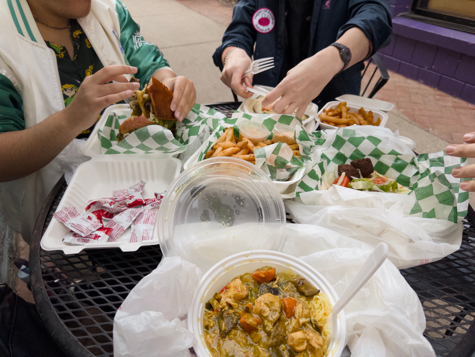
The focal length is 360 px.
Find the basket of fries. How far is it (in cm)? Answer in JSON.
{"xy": [246, 153], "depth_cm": 62.0}
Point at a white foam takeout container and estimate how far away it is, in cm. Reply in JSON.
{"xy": [103, 186], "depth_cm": 64.3}
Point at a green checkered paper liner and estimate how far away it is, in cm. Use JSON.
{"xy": [396, 168], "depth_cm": 64.4}
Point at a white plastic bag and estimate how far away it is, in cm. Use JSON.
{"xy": [378, 223], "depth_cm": 51.7}
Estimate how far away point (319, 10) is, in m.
0.81
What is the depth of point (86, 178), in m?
0.62
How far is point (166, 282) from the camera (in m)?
0.41
